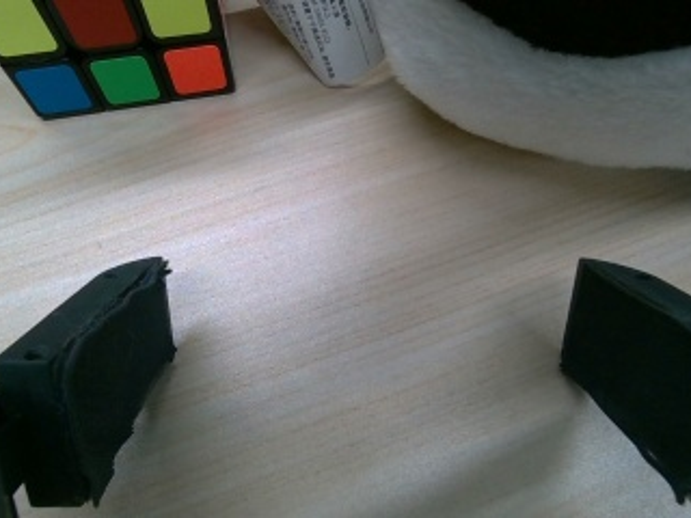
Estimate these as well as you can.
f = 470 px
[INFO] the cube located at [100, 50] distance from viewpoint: 11.3 centimetres
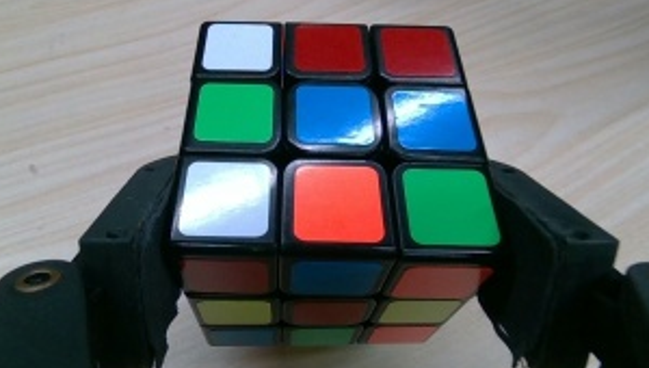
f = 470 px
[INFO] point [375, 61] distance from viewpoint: 9.3 centimetres
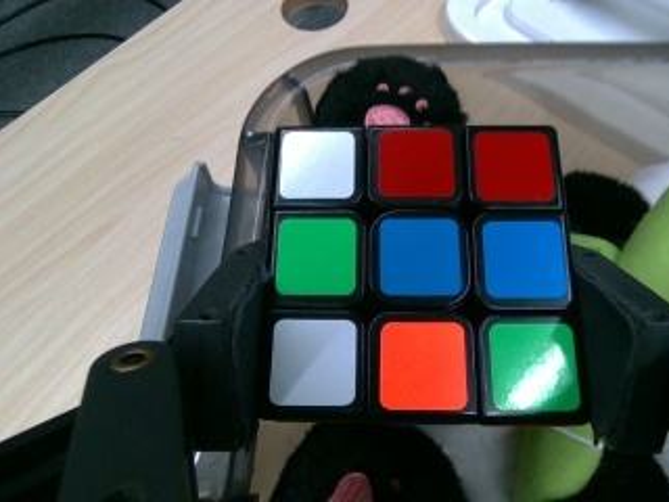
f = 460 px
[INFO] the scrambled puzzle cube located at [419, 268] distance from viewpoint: 8.6 centimetres
